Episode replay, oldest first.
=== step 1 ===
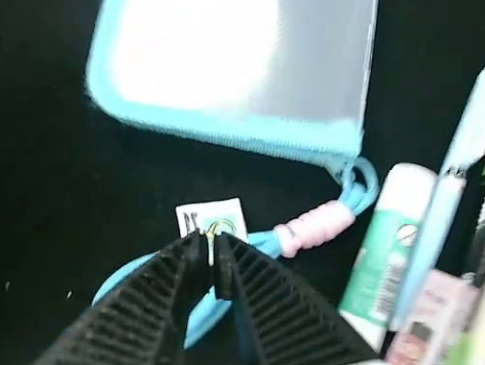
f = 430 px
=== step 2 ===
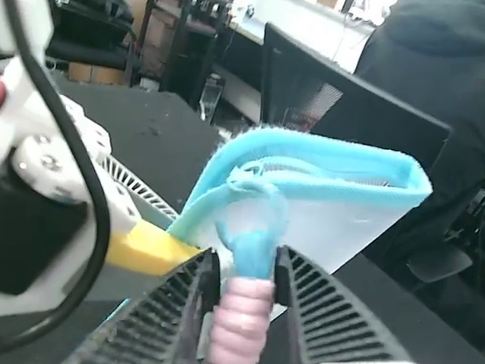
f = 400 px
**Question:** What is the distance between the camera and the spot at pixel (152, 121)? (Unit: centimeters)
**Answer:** Roughly 59.9 centimetres.

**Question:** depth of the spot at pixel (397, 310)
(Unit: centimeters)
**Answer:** Roughly 42.8 centimetres.

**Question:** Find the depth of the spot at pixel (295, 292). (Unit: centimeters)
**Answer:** Roughly 10.4 centimetres.

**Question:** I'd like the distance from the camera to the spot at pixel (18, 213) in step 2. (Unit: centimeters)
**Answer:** Roughly 11.7 centimetres.

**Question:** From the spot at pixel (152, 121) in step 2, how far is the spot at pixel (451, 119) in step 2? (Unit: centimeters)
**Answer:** Roughly 51.5 centimetres.

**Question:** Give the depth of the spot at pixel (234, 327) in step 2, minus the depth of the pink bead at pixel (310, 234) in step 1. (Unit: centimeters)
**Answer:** -8.4 centimetres.

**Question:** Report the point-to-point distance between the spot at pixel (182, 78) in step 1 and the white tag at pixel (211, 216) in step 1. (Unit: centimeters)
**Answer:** Roughly 7.2 centimetres.

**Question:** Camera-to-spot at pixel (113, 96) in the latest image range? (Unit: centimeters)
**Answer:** Roughly 62.6 centimetres.

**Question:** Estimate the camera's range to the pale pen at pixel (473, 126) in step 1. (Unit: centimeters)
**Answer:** Roughly 21.6 centimetres.

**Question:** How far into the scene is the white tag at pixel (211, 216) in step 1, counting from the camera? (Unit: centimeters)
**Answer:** Roughly 20.8 centimetres.

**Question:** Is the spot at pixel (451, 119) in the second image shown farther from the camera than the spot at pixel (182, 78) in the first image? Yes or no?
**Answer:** Yes.

